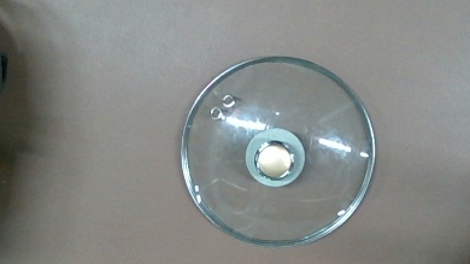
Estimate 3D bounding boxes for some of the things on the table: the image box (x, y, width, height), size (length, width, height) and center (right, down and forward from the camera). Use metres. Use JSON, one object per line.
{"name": "glass pot lid", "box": [182, 57, 193, 190], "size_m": [0.233, 0.232, 0.056], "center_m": [0.052, 0.029, 0.557]}

